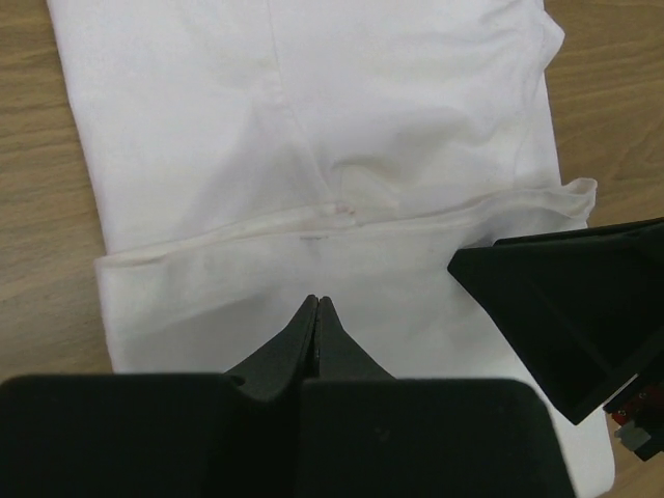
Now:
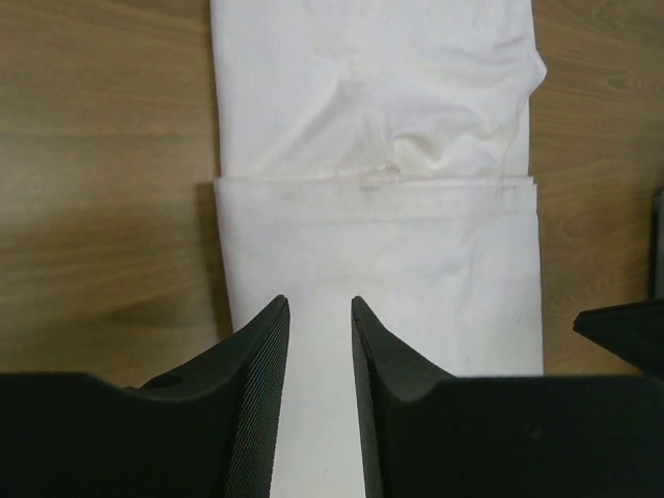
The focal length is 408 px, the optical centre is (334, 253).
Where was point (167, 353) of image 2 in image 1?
out of view
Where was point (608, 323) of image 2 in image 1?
out of view
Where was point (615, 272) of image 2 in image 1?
out of view
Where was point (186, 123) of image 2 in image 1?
out of view
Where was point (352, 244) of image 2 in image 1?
out of view
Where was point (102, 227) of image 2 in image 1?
out of view
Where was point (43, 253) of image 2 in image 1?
out of view
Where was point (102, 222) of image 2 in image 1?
out of view
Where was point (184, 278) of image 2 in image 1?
out of view
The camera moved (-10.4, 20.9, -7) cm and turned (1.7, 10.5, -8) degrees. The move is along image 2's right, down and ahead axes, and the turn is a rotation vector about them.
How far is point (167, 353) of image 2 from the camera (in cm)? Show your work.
In image 1: out of view, so can't triangulate
Depth by eye ~ 19.2 cm
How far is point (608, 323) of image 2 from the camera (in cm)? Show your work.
In image 1: out of view, so can't triangulate
Depth by eye ~ 29.1 cm
